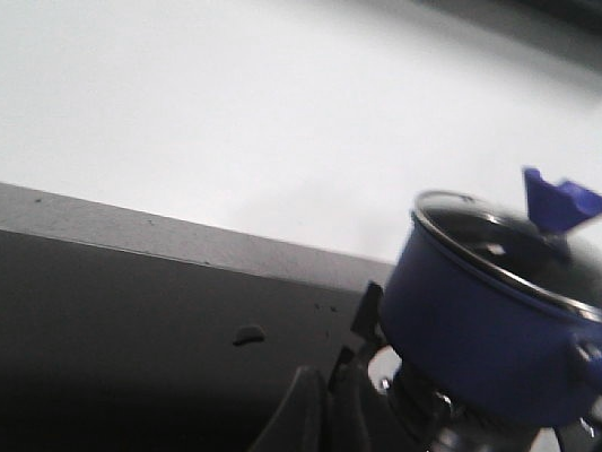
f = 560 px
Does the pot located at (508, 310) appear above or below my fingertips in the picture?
above

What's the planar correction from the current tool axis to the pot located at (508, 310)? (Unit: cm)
9.8 centimetres to the right and 6.5 centimetres down

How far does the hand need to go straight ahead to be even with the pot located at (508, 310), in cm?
17.3 centimetres

